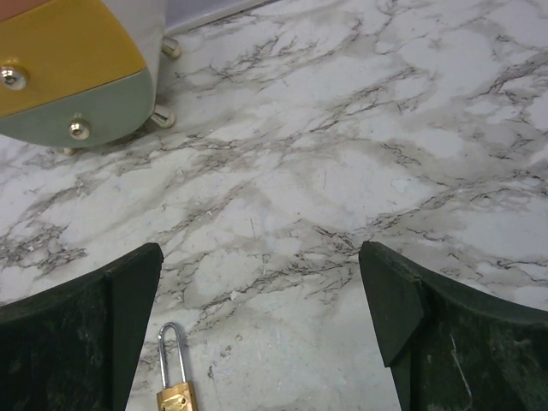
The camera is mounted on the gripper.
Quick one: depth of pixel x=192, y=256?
0.332 metres
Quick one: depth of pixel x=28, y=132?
0.386 metres
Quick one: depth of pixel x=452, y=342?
0.075 metres
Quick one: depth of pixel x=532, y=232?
0.253 metres
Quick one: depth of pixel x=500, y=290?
0.243 metres
